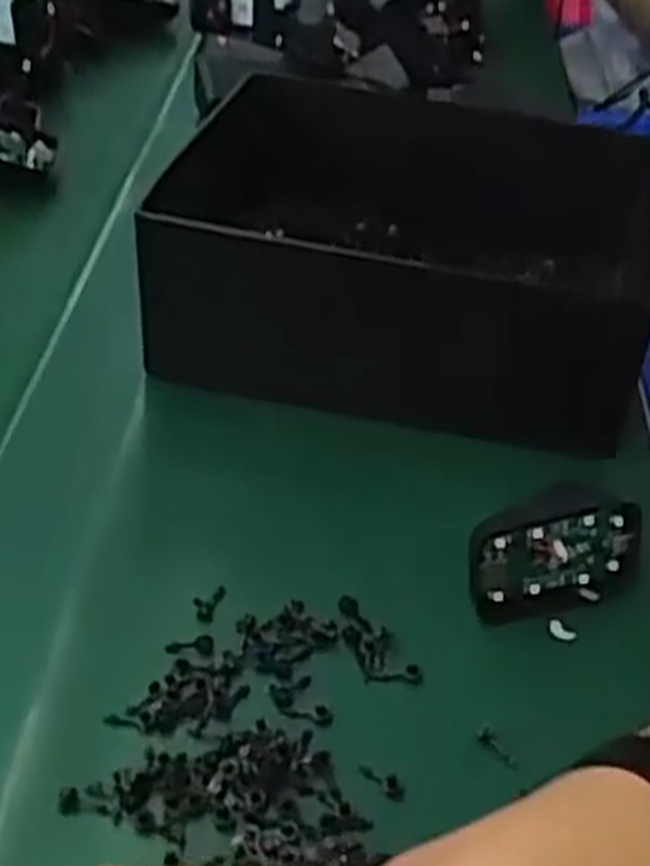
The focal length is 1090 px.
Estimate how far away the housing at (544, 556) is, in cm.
44.2
